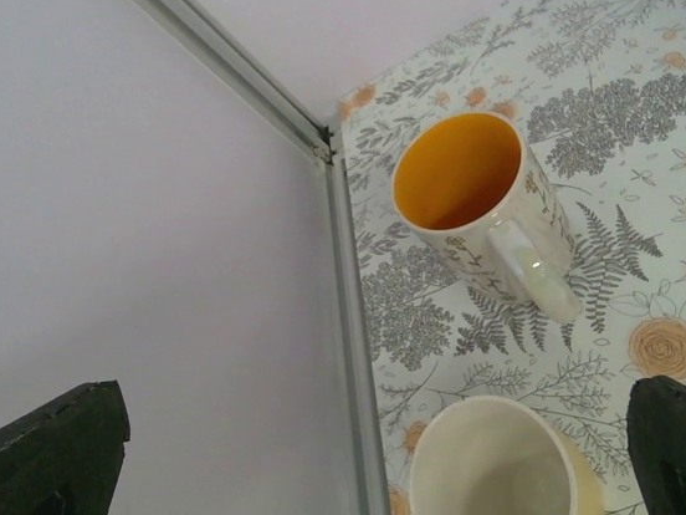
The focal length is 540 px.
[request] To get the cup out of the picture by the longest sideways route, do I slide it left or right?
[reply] left
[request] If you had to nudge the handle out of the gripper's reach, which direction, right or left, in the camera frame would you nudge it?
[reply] right
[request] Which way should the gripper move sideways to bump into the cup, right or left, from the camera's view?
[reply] right
